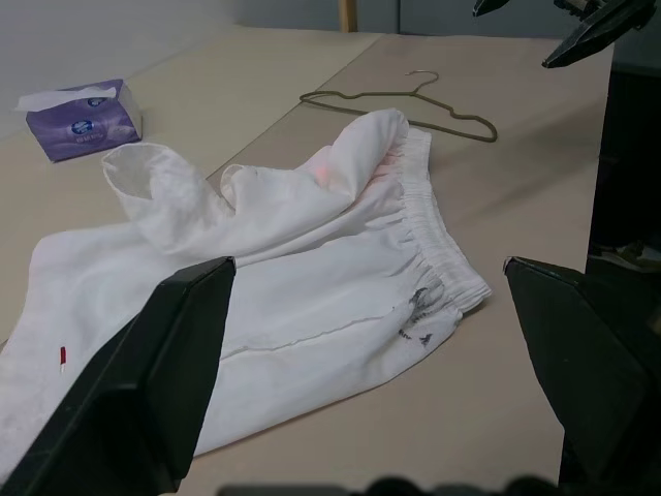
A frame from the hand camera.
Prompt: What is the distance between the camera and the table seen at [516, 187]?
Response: Around 379 millimetres.

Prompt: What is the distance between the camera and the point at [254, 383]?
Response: Around 246 millimetres.

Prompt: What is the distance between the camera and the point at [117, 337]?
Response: Around 67 millimetres.

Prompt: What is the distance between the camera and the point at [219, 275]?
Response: Around 92 millimetres.

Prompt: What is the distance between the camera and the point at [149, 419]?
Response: Around 61 millimetres.

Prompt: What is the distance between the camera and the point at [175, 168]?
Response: Around 350 millimetres.

